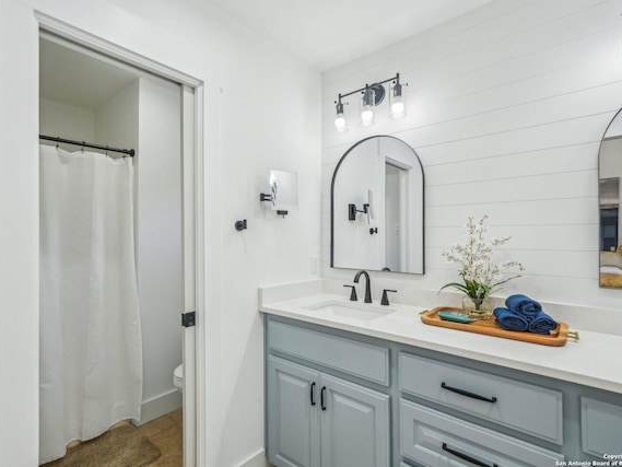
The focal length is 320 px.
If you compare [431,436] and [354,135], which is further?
[354,135]

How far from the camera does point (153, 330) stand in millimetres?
2159

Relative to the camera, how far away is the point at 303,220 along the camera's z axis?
216 cm

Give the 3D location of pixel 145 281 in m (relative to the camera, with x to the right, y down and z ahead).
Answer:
(-1.10, 0.32, 2.09)

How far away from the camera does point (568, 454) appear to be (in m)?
1.02

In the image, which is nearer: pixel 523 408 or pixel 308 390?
pixel 523 408

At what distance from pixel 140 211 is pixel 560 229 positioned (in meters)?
2.30

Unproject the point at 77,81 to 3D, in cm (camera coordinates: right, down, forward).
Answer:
(-120, -78, 160)

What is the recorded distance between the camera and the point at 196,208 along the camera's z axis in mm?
1553

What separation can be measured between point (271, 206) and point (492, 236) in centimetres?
117

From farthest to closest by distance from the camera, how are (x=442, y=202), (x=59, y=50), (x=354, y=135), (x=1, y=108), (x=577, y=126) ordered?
(x=354, y=135) → (x=442, y=202) → (x=577, y=126) → (x=59, y=50) → (x=1, y=108)

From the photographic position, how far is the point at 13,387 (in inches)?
38.9

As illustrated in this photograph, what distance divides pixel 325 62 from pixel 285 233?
47.4 inches

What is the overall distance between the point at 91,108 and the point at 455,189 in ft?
7.28

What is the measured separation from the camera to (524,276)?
1.58m

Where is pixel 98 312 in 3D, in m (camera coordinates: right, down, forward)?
(-1.26, 0.47, 1.86)

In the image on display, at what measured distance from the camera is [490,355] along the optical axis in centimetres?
112

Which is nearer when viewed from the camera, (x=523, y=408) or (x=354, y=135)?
(x=523, y=408)

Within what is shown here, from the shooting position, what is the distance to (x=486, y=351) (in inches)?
45.4

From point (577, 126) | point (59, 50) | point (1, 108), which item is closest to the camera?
point (1, 108)

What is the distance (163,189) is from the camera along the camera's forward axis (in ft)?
6.96

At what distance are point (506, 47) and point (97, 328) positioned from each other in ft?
8.84

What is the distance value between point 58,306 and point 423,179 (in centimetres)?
216
